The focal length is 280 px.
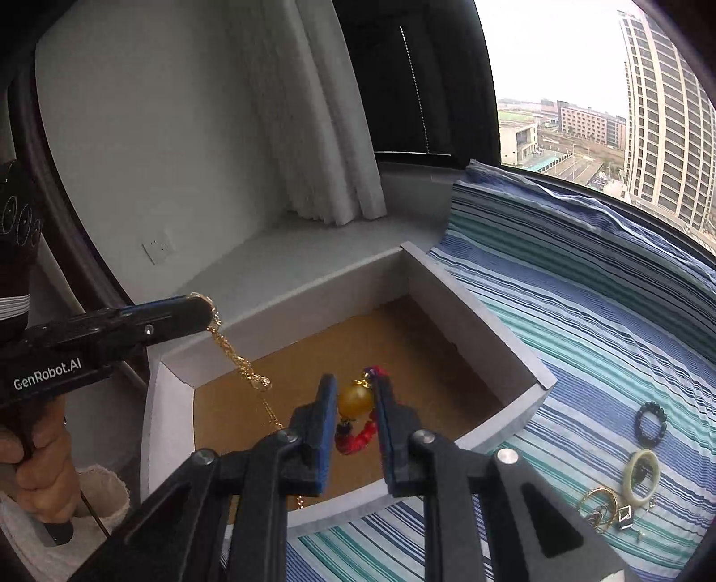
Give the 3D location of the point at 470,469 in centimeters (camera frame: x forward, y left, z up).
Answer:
(6.6, -3.4, -4.9)

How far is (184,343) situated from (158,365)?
0.196ft

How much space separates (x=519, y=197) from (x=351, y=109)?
43.0cm

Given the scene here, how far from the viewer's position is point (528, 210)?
437mm

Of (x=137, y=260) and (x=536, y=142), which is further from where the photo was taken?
(x=137, y=260)

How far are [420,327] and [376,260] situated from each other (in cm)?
11.8

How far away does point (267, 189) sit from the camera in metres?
0.821

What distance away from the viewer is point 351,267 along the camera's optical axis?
1.307 ft

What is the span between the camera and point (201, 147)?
61.8 centimetres

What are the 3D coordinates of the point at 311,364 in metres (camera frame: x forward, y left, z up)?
(0.376, 0.064, -0.083)

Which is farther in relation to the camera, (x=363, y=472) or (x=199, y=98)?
(x=199, y=98)

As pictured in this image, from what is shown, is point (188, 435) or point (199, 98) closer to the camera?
point (188, 435)

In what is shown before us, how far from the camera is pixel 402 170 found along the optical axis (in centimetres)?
66.6

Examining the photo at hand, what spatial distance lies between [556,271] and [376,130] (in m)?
0.672

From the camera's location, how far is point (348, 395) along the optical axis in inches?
4.76

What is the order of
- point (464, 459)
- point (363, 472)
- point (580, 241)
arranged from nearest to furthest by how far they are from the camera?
1. point (464, 459)
2. point (363, 472)
3. point (580, 241)

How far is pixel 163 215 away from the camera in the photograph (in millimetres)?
633

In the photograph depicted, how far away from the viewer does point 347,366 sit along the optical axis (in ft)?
1.174

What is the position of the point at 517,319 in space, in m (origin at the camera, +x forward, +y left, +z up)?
(0.381, -0.255, -0.022)

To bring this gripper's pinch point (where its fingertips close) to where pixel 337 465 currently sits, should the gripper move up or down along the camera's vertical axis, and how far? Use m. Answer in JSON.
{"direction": "down", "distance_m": 0.131}

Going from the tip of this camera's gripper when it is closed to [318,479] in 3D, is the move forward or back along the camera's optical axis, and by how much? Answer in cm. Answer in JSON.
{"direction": "back", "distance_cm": 6.2}

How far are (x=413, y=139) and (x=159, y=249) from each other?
2.720ft

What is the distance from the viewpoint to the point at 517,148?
0.513 metres

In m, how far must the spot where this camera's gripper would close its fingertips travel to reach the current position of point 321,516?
0.148

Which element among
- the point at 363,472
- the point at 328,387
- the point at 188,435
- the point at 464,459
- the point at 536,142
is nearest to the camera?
the point at 464,459

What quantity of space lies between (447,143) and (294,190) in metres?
0.481

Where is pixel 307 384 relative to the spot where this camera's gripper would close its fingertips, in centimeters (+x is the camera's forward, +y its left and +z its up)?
(22.1, 6.7, -6.9)
